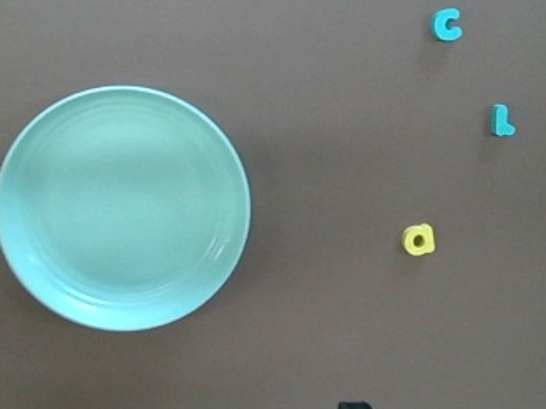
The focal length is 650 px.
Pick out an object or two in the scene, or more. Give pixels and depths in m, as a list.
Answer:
- green plate (121, 206): 0.509 m

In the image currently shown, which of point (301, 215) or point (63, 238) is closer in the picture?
point (63, 238)

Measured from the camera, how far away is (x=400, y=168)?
1.808 ft

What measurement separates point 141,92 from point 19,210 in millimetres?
134

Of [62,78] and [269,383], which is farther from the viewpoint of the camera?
[269,383]

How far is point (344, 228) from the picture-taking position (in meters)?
0.555

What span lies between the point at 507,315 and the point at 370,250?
143 mm

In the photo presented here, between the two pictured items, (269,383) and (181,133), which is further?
(269,383)

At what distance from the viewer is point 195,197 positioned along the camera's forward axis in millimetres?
517

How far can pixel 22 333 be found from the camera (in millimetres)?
525

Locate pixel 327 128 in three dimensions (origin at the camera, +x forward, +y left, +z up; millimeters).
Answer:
(530, -43, 62)

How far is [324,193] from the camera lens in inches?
21.42

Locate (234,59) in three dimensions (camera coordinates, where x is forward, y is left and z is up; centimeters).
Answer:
(50.2, 3.0, 11.4)

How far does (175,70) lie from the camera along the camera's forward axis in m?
0.495

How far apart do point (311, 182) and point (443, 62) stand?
143 mm

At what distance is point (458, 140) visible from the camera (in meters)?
0.554

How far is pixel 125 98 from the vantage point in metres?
0.477

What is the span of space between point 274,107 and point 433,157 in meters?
0.142
